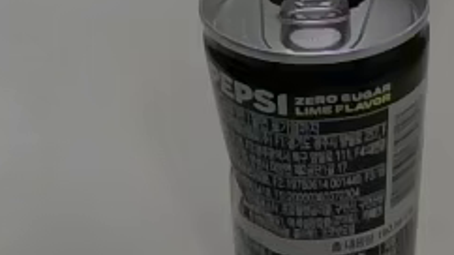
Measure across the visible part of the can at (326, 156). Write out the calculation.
True size ≈ 4.5 cm
Opposite edges: (232, 161), (421, 152)
Size in pixels = √((421 − 232)² + (161 − 152)²) = 189 px
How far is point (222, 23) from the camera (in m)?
0.162
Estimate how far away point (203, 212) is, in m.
0.257
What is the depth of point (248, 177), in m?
0.170
